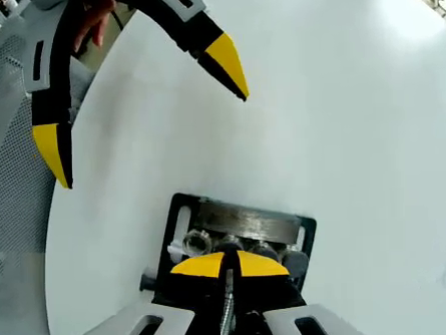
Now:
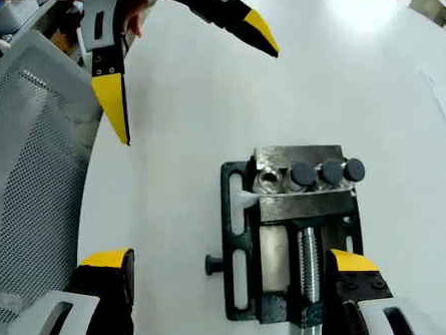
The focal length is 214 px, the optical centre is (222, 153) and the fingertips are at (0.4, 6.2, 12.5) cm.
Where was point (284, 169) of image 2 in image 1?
[222, 233]
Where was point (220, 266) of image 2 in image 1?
[152, 286]
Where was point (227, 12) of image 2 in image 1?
[190, 33]
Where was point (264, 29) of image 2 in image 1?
[230, 65]
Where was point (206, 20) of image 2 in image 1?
[170, 37]
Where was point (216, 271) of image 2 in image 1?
[148, 289]
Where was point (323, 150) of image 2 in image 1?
[274, 224]
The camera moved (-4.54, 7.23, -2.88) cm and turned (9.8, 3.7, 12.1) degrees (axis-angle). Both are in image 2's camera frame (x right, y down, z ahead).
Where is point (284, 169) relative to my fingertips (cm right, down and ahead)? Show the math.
In image 1: (222, 233)
Lens distortion: small
Corrected for the turn = (222, 233) rotated by (-9.8, -3.7, -12.1) degrees = (230, 277)
Disparity in y = 277 − 169 = 108 px
Pixels from centre = 277 − 153 = 124 px
Depth = (focal length × move down − pixels from centre × move ahead) ÷ disparity = (214 × 7.23 − 124 × (-2.88)) ÷ 108 = (1547.22 − (-357.12)) ÷ 108 = 1904.34 ÷ 108 = 17.6 cm
Right of the camera ≈ 5.3 cm
Down from the camera ≈ 1.4 cm
From the fingertips = (right, down, depth) − fingertips = (5.3, 1.4, 17.6) − (0.4, 6.2, 12.5) = (4.9, -4.8, 5.1) cm
Between the fingers? no
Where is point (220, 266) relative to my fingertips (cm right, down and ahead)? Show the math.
In image 1: (152, 286)
Lens distortion: too large to triangulate
Depth by eye ≈ 17.0 cm
Right of the camera ≈ -0.1 cm
Down from the camera ≈ 10.0 cm
From the fingertips = (right, down, depth) − fingertips = (-0.1, 10.0, 17.0) − (0.4, 6.2, 12.5) = (-0.5, 3.8, 4.5) cm
Between the fingers? no
